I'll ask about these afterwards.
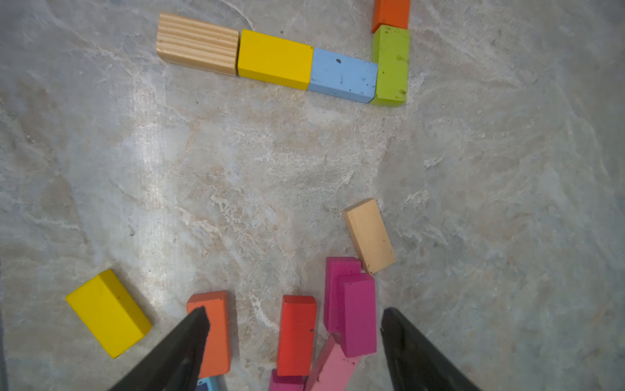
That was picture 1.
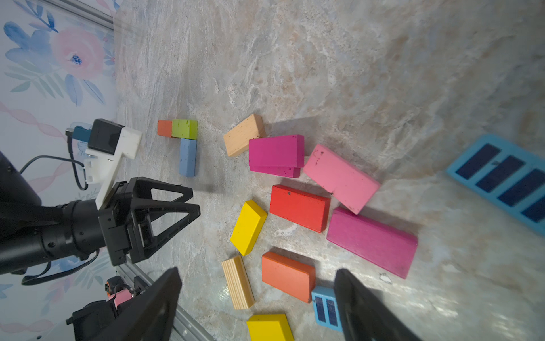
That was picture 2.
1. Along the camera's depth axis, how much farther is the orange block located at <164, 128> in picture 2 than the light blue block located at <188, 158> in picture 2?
About 49 millimetres
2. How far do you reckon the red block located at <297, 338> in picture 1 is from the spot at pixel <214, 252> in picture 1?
About 101 millimetres
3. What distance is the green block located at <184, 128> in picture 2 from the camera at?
About 326 millimetres
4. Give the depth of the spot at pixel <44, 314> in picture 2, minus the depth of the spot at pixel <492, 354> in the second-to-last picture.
299 millimetres
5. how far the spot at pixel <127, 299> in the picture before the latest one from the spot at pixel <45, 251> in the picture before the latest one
About 72 millimetres
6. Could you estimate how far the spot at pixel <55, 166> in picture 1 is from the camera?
About 171 millimetres
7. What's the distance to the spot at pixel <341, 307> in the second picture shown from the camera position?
About 88 millimetres
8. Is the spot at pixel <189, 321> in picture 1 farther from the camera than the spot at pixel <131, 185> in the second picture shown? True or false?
False
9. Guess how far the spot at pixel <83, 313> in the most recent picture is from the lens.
About 382 millimetres
